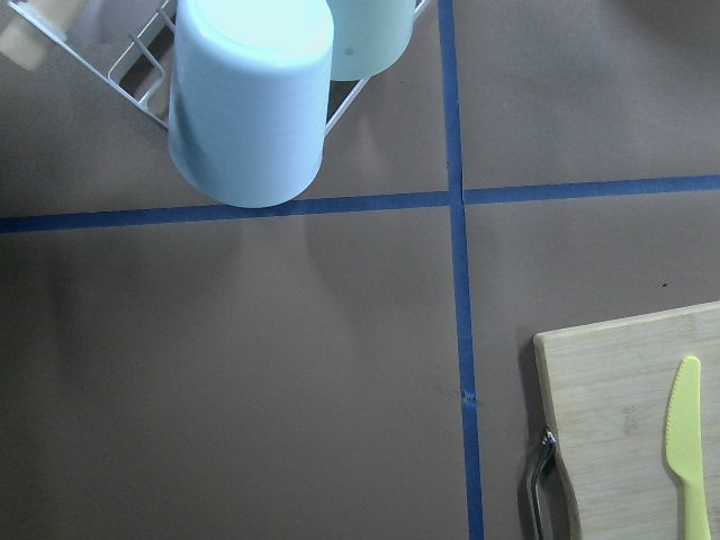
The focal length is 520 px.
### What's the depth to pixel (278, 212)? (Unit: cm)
34.5 cm

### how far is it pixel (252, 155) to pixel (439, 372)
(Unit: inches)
7.8 in

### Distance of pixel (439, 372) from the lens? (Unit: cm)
34.7 cm

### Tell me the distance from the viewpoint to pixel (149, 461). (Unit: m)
0.343 m

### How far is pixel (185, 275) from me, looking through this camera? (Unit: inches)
13.5 in

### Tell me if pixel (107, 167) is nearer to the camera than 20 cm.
no

